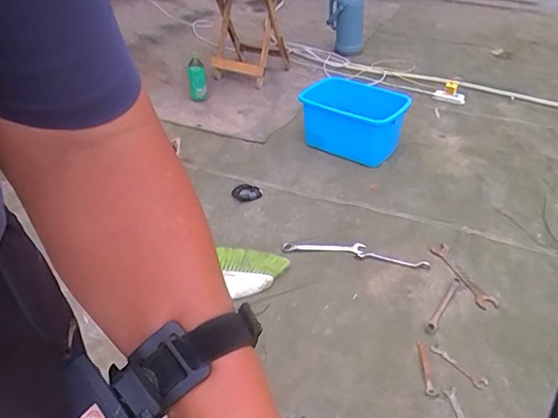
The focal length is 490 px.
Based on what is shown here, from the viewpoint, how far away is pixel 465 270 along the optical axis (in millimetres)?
1377

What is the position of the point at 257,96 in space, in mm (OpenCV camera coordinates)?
(-101, -548, 2409)

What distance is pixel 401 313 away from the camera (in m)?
1.28

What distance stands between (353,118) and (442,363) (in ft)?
2.98

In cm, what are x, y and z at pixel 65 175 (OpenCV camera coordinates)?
(-11.9, -1.9, 28.4)

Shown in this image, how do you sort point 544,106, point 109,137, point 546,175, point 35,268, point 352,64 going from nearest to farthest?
point 109,137, point 35,268, point 546,175, point 544,106, point 352,64

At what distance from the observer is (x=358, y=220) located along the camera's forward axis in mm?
1591

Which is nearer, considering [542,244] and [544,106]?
[542,244]

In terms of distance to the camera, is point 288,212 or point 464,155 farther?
point 464,155

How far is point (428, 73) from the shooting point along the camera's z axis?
2.35 m

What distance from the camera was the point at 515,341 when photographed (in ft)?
3.88

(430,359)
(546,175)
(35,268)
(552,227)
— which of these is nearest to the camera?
(35,268)

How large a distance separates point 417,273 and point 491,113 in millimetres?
1103

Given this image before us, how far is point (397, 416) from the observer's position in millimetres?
1066

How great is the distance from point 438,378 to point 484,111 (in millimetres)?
1464

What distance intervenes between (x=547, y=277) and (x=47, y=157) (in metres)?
1.38

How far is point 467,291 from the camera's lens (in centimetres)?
131.9

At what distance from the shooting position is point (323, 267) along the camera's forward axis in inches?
57.04

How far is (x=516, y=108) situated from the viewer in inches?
85.26

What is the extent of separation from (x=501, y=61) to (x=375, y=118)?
1.31 meters

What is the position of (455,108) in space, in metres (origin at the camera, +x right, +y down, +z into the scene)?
(0.807, -0.460, 2.212)

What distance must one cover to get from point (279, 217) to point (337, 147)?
0.44m

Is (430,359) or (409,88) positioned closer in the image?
(430,359)
